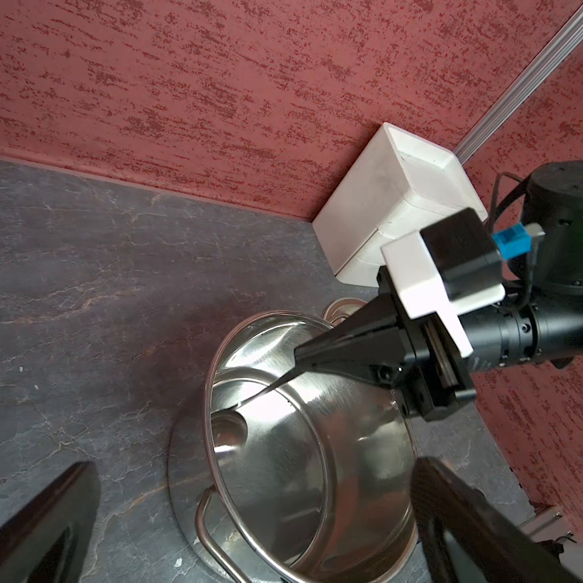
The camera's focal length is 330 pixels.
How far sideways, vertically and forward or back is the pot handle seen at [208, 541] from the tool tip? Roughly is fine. left: 3 cm, down: 17 cm and forward: 7 cm
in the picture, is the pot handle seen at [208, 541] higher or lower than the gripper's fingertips lower
